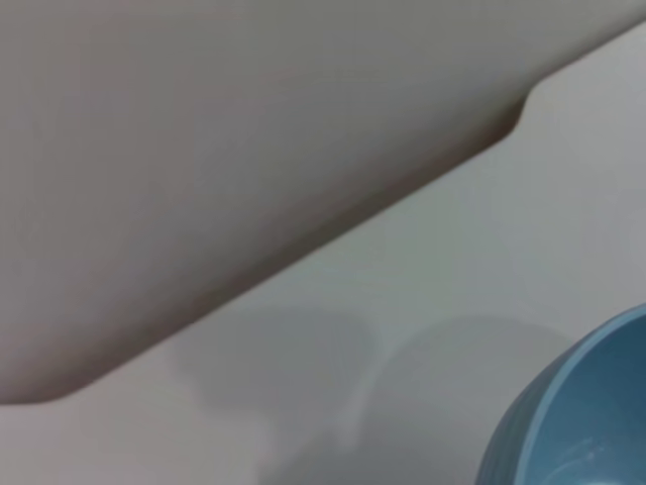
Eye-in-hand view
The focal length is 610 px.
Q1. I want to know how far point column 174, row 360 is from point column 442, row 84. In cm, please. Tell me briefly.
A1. Straight line: 22.3 centimeters.

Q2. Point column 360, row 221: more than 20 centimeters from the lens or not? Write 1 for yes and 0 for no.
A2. 1

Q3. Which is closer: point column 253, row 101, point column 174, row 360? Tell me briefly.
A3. That would be point column 253, row 101.

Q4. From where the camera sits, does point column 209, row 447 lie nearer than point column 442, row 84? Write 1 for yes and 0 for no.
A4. 1

